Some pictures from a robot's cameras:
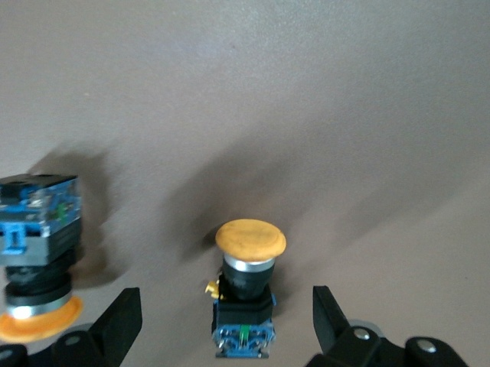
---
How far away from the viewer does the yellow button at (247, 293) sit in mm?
167 mm
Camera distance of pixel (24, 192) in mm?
134 mm
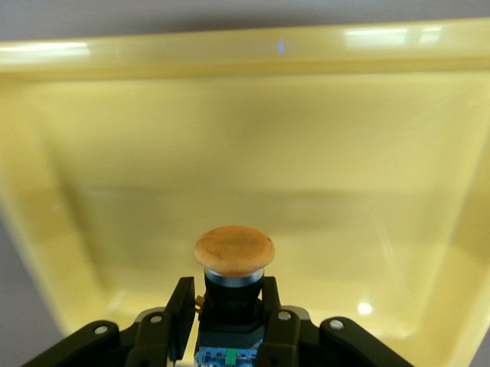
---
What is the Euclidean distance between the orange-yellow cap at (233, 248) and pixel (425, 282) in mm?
167 mm
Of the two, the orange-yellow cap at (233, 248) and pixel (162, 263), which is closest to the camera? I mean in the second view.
The orange-yellow cap at (233, 248)
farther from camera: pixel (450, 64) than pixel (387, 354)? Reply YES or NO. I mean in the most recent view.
YES
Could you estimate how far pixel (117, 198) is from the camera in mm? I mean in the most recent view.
220 mm
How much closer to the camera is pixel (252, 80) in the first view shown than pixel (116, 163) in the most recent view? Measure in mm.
45 mm
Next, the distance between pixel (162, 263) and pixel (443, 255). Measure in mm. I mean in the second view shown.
211 mm
